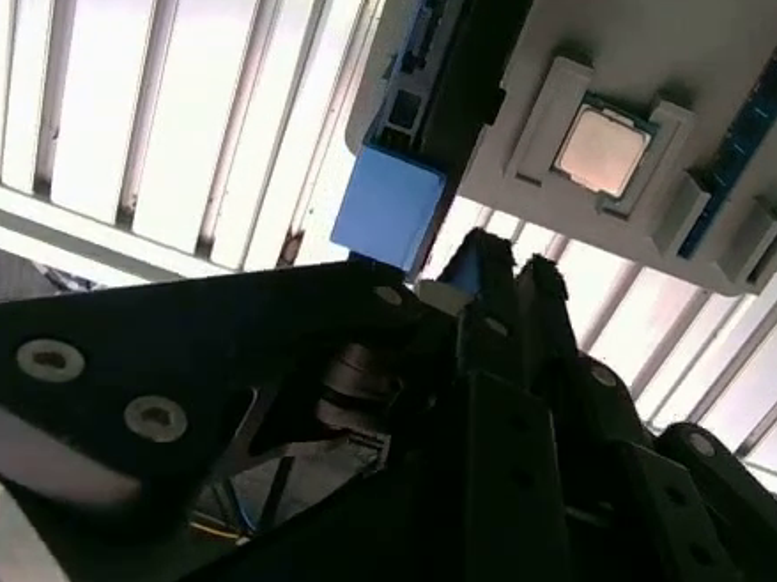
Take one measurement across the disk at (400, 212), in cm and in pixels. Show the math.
Real size ≈ 2.2 cm
Endpoints: (345, 191), (433, 225)
Apparent size = sqrt((433 - 345)^2 + (225 - 191)^2) = 94 px
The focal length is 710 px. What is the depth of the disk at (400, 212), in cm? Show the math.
Distance from the camera = focal length * real size / apparent size = 710 * 2.2 / 94 = 16.6 cm
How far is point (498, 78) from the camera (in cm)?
15.4
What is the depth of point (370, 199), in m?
0.165
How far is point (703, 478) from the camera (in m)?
0.113
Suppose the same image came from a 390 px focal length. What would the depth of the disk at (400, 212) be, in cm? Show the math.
Distance from the camera = focal length * real size / apparent size = 390 * 2.2 / 94 = 9.1 cm
